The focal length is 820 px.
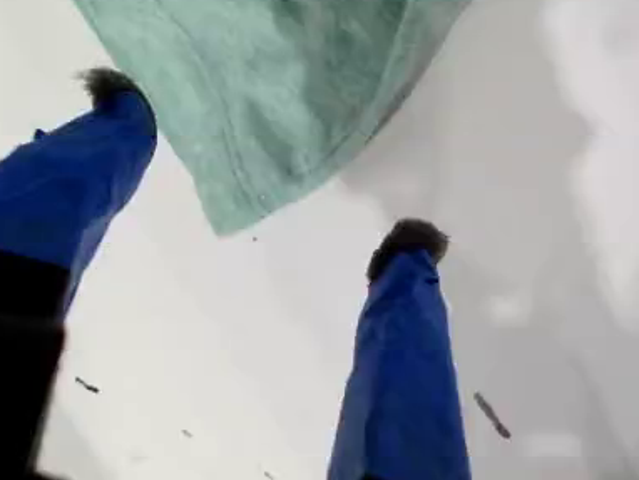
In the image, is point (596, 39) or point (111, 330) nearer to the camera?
point (596, 39)

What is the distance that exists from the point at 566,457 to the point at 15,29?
0.222 m

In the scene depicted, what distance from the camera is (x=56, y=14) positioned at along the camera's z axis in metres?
0.271

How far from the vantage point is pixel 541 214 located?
217 mm

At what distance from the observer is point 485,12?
0.208m

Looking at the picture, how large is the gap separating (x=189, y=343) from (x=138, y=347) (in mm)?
25

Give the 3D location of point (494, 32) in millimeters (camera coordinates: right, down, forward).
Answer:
(44, -52, 208)

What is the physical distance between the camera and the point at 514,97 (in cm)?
21.1

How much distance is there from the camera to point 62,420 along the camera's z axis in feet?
1.120

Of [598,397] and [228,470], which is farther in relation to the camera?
[228,470]

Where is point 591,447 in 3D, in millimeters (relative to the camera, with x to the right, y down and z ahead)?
(79, 61, 232)

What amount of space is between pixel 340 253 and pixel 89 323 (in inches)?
4.56

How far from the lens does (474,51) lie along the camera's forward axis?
212 millimetres

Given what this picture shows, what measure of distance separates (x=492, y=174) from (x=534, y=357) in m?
0.055

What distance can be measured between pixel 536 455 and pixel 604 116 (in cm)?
10.5

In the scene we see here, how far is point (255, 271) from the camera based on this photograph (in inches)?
10.58

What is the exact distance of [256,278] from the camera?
0.884 feet

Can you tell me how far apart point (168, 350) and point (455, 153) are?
0.136 m

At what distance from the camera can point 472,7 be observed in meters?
0.209

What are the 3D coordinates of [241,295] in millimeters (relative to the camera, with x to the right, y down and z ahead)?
(-26, 19, 275)

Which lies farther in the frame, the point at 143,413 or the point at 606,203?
the point at 143,413
